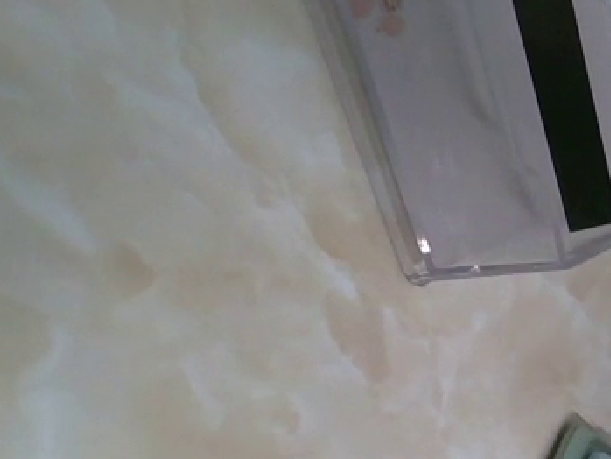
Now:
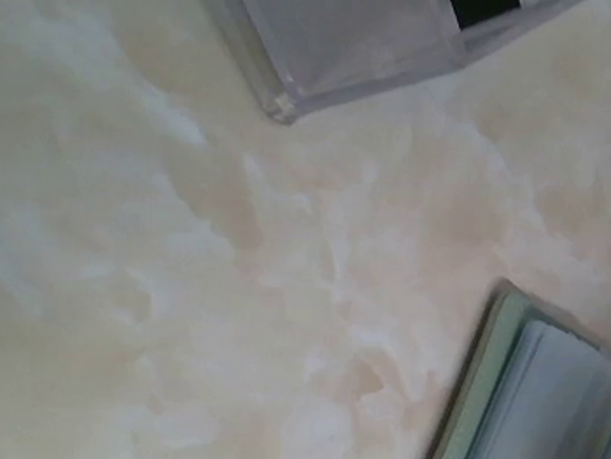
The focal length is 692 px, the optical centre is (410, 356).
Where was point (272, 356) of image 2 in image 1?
out of view
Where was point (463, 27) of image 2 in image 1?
[572, 231]
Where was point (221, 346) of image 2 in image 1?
[347, 457]
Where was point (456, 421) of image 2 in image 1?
out of view
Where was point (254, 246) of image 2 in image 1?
[383, 378]
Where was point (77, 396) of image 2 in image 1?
out of view
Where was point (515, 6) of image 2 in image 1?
out of view
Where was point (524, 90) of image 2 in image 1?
[608, 259]
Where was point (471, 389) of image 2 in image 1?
out of view
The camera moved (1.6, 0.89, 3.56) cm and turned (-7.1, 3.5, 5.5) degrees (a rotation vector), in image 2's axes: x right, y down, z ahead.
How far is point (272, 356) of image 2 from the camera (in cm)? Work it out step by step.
In image 1: out of view, so can't triangulate
Depth by eye ≈ 17.1 cm
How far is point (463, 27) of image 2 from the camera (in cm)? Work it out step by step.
In image 1: (572, 231)
Lens distortion: small
Without the rotation = (572, 231) rotated by (7.1, -3.5, -5.5) degrees = (515, 129)
Shift in y = 129 - 27 = 102 px
Pixels from centre = 129 - 356 = -227 px
Depth = (focal length * move down - pixels from centre * move ahead) / shift = (692 * 0.89 - (-227) * 3.56) / 102 = (615.88 - (-808.12)) / 102 = 1424 / 102 = 14.0 cm
